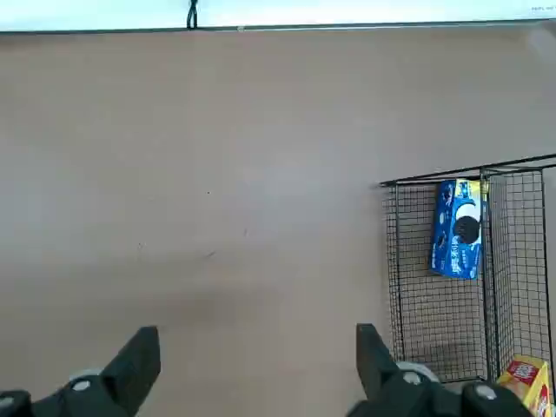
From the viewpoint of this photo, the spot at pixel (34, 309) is 58.8 centimetres away.
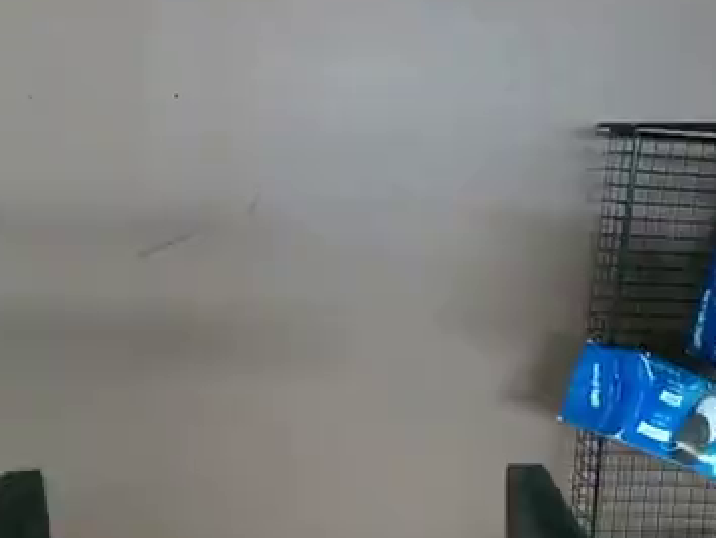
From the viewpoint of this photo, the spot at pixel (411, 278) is 61.3 centimetres away.
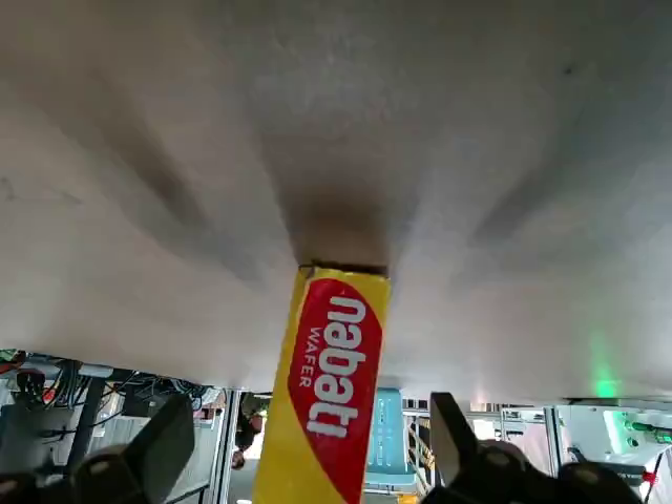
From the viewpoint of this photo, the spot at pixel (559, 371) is 41.6 centimetres away.
